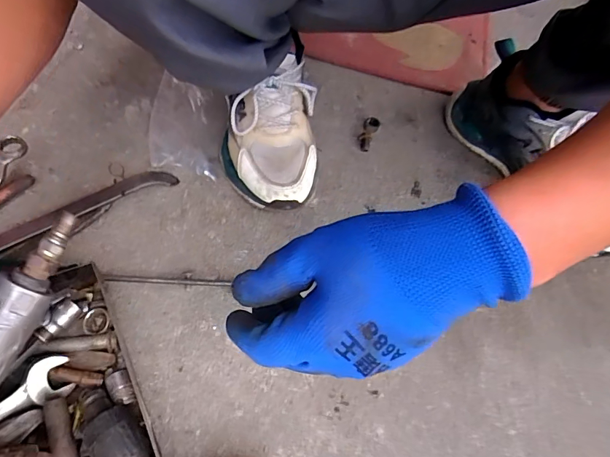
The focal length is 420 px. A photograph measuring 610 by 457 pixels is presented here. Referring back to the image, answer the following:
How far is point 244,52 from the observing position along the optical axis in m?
0.283

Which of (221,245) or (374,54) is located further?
(374,54)

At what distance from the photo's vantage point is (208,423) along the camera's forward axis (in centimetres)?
34.3

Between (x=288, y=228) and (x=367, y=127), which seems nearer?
(x=288, y=228)

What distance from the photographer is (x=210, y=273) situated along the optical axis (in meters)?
0.416

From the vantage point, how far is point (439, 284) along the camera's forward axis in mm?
198

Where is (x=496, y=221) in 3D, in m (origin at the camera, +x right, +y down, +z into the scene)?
(0.080, -0.003, 0.184)

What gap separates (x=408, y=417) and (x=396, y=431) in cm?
1.6

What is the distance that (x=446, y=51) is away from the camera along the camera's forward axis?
0.630m

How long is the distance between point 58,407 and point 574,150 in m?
0.365

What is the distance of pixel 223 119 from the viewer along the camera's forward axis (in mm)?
524

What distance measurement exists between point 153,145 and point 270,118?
0.139 m

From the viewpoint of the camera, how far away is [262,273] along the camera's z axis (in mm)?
232

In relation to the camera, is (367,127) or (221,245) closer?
(221,245)

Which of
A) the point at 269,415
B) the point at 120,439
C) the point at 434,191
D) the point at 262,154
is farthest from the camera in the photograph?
the point at 434,191

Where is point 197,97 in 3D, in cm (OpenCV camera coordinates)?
(-13.9, -16.8, 52.1)

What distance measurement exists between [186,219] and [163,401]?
0.185m

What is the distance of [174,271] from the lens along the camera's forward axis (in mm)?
410

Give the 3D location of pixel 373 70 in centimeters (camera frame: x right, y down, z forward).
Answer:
(9.6, -22.5, 60.5)

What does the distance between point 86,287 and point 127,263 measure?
0.154 feet

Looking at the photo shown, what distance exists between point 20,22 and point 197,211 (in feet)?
0.773

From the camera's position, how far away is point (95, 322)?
36.0 cm

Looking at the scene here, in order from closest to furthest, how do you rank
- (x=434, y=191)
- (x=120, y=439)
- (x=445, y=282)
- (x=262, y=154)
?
(x=445, y=282), (x=120, y=439), (x=262, y=154), (x=434, y=191)
